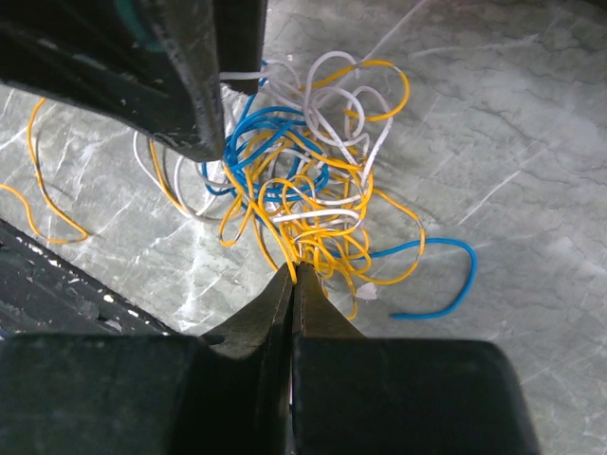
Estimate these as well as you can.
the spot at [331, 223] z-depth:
158mm
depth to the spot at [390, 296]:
167mm
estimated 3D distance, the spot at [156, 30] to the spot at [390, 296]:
140mm
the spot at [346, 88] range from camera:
157mm
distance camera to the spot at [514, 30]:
140mm
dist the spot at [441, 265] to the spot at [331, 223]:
51mm
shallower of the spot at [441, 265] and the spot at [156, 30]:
The spot at [156, 30]
